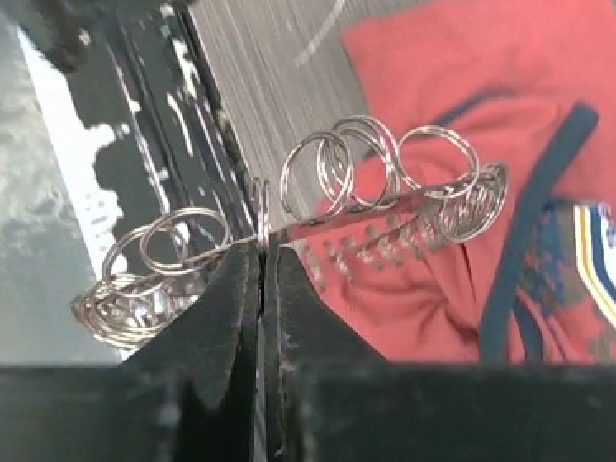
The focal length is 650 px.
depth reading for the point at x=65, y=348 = 49 cm
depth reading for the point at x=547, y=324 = 42 cm
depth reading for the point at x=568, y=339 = 41 cm
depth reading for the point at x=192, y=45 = 50 cm
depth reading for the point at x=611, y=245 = 41 cm
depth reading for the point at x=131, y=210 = 49 cm
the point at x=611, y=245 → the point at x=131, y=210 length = 33 cm
